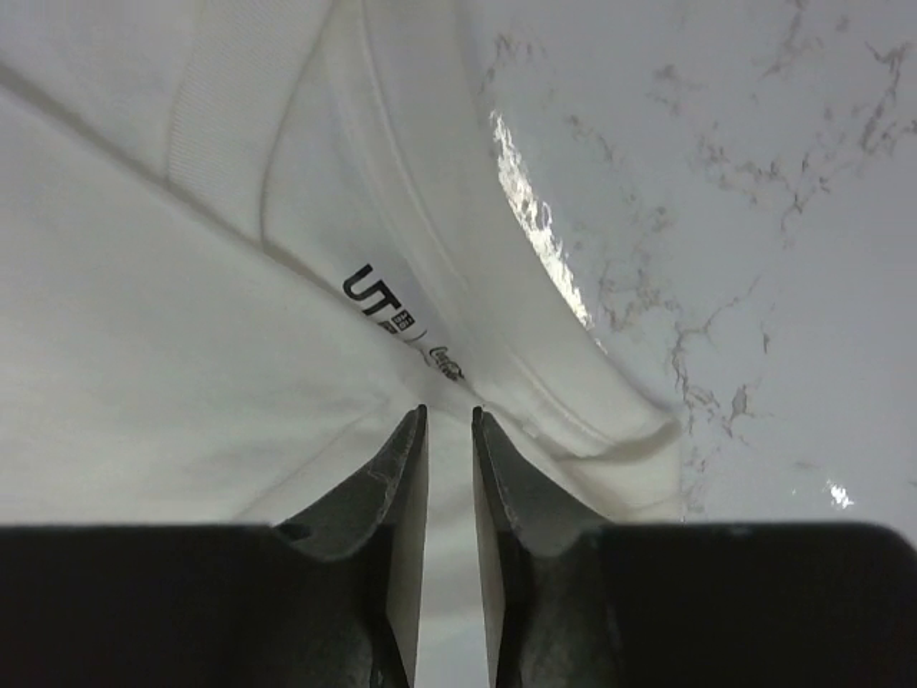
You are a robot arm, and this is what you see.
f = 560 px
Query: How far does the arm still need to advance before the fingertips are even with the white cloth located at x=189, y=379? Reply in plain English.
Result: Approximately 0.7 inches.
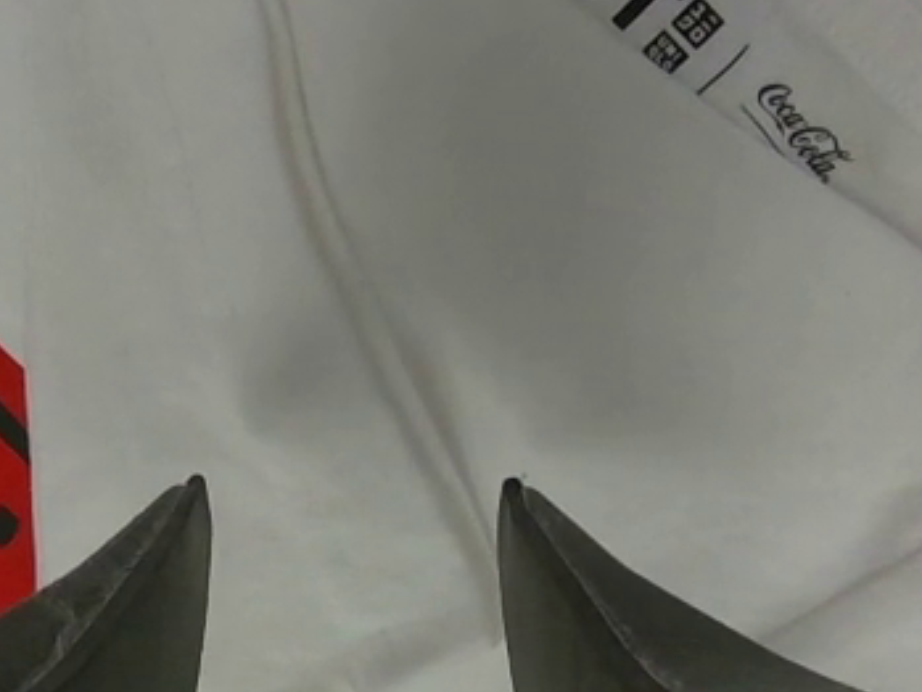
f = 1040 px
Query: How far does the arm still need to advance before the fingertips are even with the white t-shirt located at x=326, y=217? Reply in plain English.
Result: Approximately 1.6 inches.
